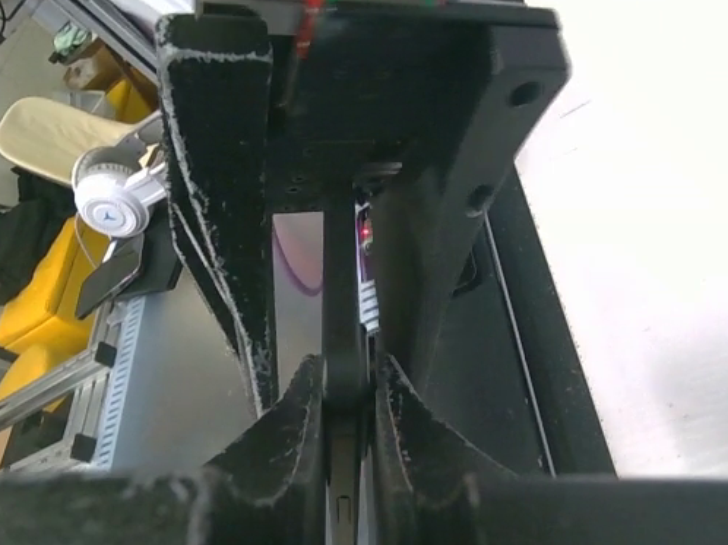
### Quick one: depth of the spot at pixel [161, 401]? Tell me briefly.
Depth: 61.2 cm.

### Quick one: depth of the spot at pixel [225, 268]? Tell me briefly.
Depth: 14.5 cm.

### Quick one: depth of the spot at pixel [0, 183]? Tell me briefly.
Depth: 252.3 cm.

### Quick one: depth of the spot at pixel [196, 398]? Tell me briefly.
Depth: 57.6 cm.

